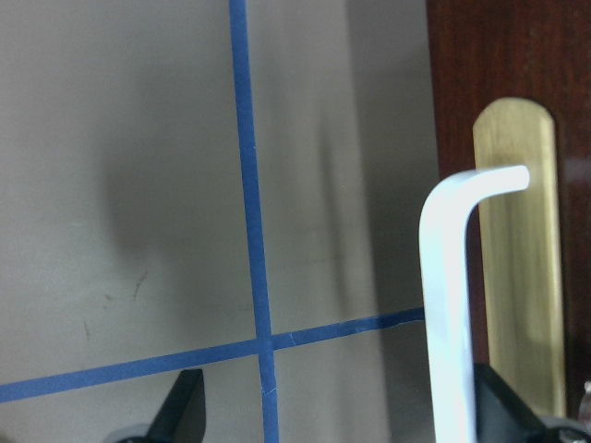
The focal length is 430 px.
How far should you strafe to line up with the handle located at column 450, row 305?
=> Should be 33 millimetres right.
